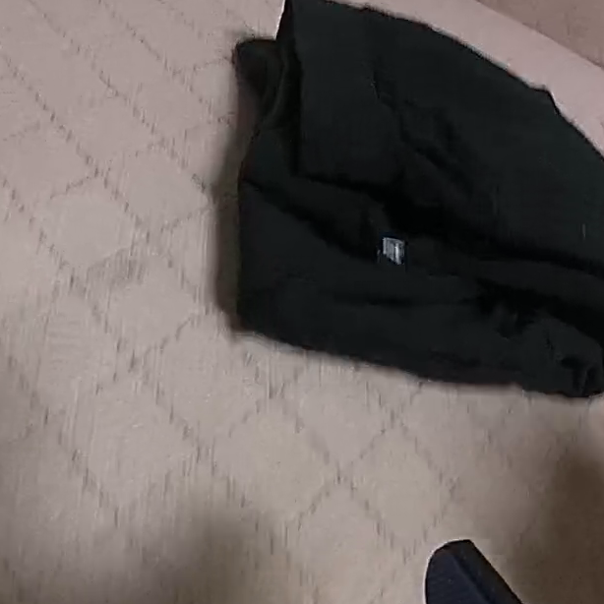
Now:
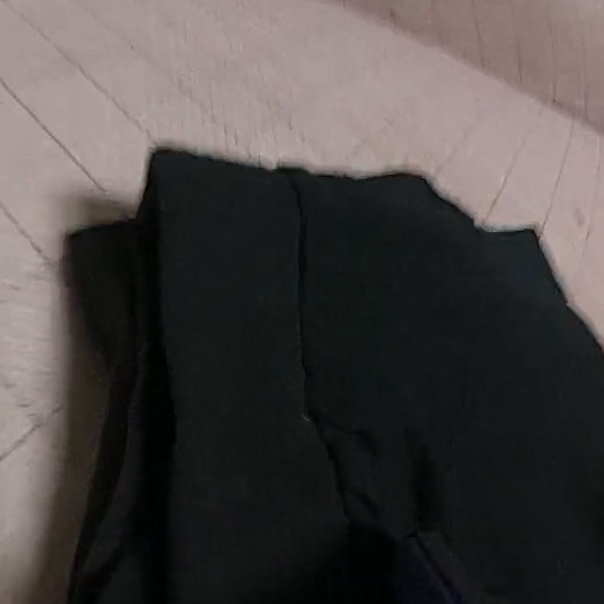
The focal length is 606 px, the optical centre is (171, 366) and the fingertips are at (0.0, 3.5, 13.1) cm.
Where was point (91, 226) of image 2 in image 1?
[250, 40]
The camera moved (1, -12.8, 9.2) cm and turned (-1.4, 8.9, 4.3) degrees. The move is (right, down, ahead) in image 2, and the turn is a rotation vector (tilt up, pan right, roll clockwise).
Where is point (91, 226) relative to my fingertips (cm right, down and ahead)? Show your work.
Same point in image 1: (250, 40)
Lens distortion: too large to triangulate
Depth by eye ≈ 18.1 cm
Right of the camera = (x - centre x) · depth / focal length = (91 - 171) · 18.1 / 606 = -2.4 cm
Down from the camera = (y - centre y) · depth / focal length = (226 - 366) · 18.1 / 606 = -4.2 cm
From the fingertips = (right, down, depth) - fingertips = (-2.4, -4.2, 18.1) - (0.0, 3.5, 13.1) = (-2.4, -7.7, 5.0) cm
Between the fingers? no
